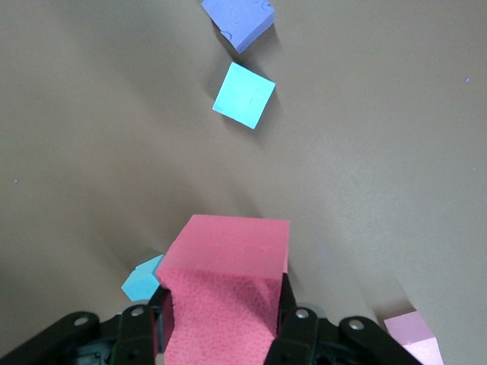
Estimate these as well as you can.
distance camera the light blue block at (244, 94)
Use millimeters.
360mm

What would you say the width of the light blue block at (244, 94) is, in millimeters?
57mm

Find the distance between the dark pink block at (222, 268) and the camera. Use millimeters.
130mm

